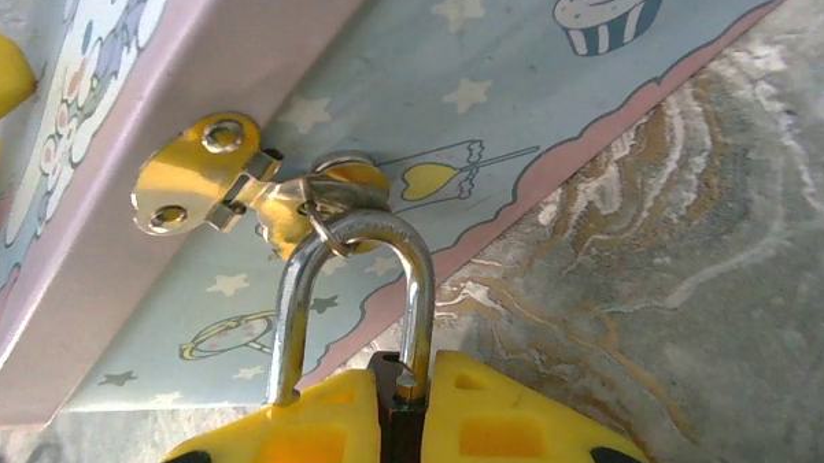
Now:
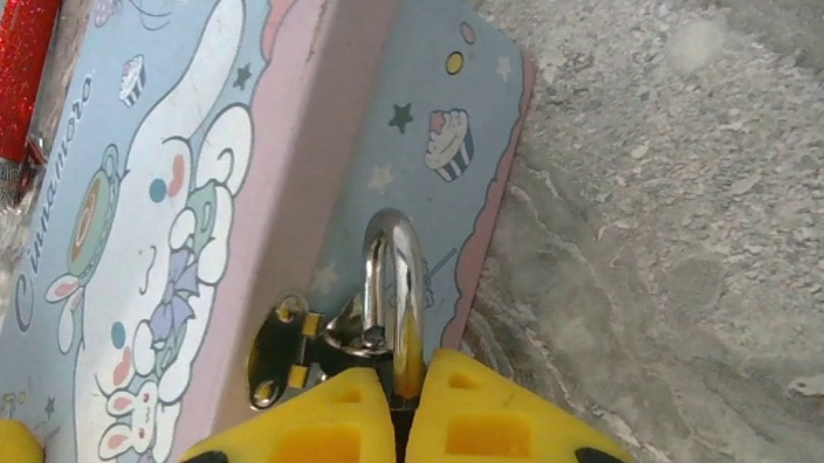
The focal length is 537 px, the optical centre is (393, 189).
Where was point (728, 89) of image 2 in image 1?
out of view
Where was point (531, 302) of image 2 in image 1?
[784, 41]
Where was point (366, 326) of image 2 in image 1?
moved
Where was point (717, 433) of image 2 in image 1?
out of view
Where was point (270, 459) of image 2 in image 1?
on the gripper
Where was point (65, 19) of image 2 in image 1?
out of view
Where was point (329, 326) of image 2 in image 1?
moved
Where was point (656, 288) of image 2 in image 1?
out of view
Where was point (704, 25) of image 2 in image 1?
out of view
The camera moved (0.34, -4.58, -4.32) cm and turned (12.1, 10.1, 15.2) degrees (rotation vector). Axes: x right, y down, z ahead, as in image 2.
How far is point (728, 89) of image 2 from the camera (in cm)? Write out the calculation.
Match in image 1: out of view, so can't triangulate
Estimated depth: about 11.6 cm
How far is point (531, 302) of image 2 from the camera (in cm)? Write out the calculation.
Match in image 1: (784, 41)
Lens distortion: small
With the camera's turn undone = (784, 41) rotated by (-12.1, -10.1, -15.2) degrees = (611, 94)
Parallax in y = 94 - 302 = -208 px
Pixels from centre = 94 - 189 = -95 px
Depth = (focal length * move down - pixels from centre * move ahead) / parallax = (537 * (-4.58) - (-95) * (-4.32)) / (-208) = (-2459.46 - 410.4) / (-208) = -2869.86 / (-208) = 13.8 cm
